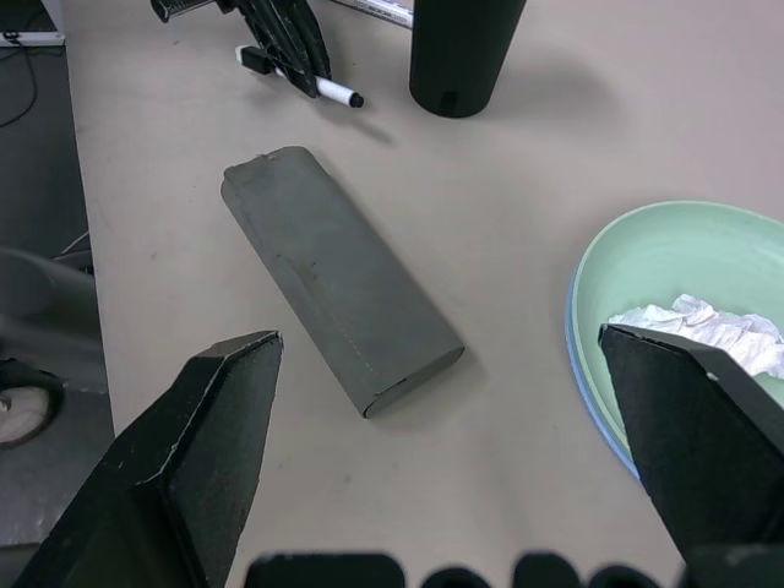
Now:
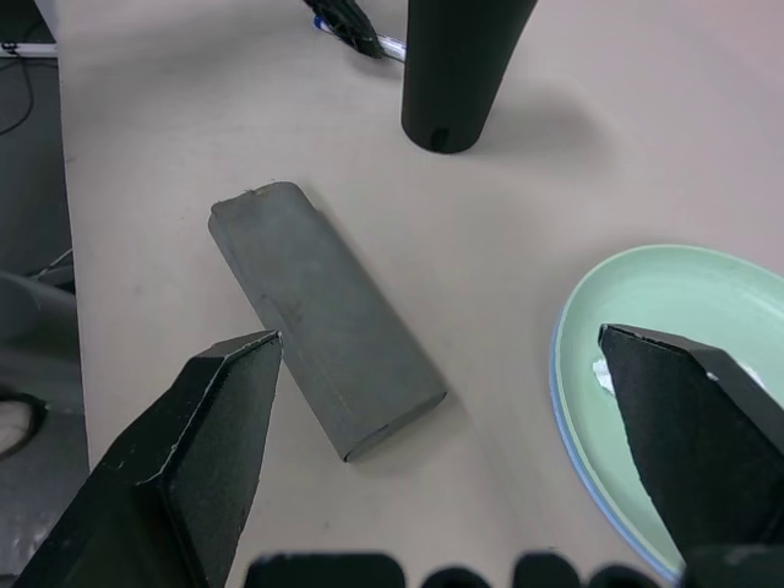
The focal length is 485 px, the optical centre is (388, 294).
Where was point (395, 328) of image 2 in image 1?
[410, 286]
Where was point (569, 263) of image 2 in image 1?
[582, 223]
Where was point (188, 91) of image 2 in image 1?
[195, 61]
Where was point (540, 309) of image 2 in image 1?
[554, 267]
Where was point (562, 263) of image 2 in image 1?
[575, 223]
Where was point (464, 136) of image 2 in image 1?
[474, 100]
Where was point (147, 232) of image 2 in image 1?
[160, 200]
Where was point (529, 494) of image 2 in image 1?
[547, 445]
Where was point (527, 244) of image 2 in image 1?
[539, 204]
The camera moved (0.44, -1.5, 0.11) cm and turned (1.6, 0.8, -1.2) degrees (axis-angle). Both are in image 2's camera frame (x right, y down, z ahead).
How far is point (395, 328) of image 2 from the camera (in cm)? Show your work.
In image 1: (410, 286)
Lens distortion: small
Without the rotation = (410, 286) rotated by (-1.6, -0.8, 1.2) degrees = (403, 300)
Parallax in y = 300 - 328 = -28 px
Pixels from centre = 300 - 294 = 6 px
Depth = (focal length * move down - pixels from centre * move ahead) / parallax = (485 * (-1.5) - 6 * 0.11) / (-28) = (-727.5 - 0.66) / (-28) = -728.16 / (-28) = 26.0 cm
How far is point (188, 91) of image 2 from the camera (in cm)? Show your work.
In image 1: (195, 61)
Lens distortion: small
Without the rotation = (195, 61) rotated by (-1.6, -0.8, 1.2) degrees = (194, 72)
Parallax in y = 72 - 91 = -19 px
Pixels from centre = 72 - 294 = -222 px
Depth = (focal length * move down - pixels from centre * move ahead) / parallax = (485 * (-1.5) - (-222) * 0.11) / (-19) = (-727.5 - (-24.42)) / (-19) = -703.08 / (-19) = 37.0 cm
